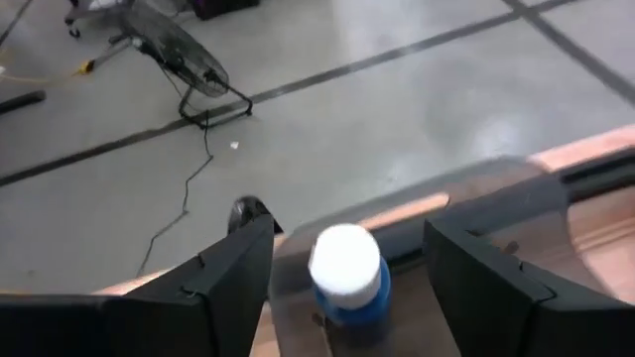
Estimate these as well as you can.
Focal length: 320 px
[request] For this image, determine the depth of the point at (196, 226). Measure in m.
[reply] It's roughly 1.31 m from the lens.
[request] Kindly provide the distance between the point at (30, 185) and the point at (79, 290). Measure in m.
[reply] They're about 0.81 m apart.
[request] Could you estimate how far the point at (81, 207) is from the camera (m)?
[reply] Close to 1.51 m.
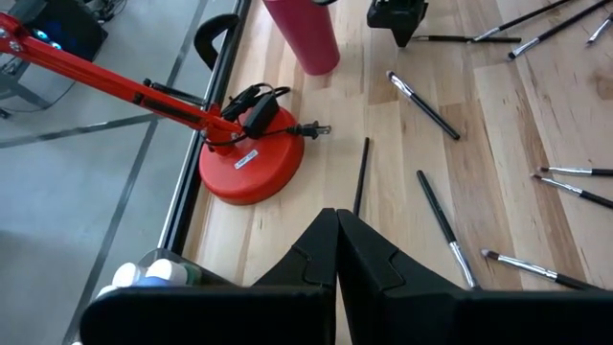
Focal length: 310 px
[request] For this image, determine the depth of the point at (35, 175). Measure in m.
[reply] It's roughly 2.24 m from the lens.
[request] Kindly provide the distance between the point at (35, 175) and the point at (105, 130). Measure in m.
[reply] They're about 0.63 m apart.
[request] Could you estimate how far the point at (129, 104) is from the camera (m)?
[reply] Close to 2.25 m.
